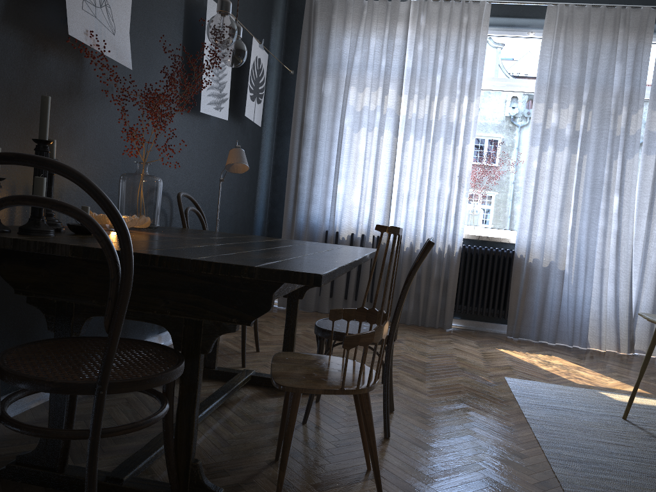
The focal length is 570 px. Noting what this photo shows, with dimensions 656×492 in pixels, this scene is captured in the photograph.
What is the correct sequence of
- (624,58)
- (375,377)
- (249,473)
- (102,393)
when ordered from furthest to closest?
(624,58) > (249,473) > (375,377) > (102,393)

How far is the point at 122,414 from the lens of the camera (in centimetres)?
225

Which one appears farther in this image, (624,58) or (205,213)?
(624,58)

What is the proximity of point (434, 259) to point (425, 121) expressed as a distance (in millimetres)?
1191

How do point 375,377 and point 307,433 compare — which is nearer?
point 375,377

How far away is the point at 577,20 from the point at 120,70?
375 cm

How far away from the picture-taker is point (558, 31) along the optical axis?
4613 mm

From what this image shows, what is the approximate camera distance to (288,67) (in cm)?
523

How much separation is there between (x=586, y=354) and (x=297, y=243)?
2952 mm

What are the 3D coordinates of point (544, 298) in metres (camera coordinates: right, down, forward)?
(1.80, 0.37, 4.74)

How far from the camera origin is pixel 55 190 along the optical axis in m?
2.28

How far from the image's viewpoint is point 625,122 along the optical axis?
15.1 ft

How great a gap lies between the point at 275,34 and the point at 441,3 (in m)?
1.43

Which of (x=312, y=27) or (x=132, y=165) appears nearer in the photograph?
(x=132, y=165)

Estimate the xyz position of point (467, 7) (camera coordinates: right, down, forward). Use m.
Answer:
(1.17, -2.08, 4.76)

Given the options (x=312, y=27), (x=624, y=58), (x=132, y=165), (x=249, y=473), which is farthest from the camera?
(x=312, y=27)

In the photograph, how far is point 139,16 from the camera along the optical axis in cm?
275

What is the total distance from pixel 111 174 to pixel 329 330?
1.28 meters

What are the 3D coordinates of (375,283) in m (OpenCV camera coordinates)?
(0.42, 0.25, 5.02)

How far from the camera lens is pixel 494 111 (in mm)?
5143

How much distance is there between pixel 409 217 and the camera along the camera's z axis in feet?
16.1

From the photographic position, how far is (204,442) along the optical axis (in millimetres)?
2060

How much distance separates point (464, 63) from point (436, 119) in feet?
1.67
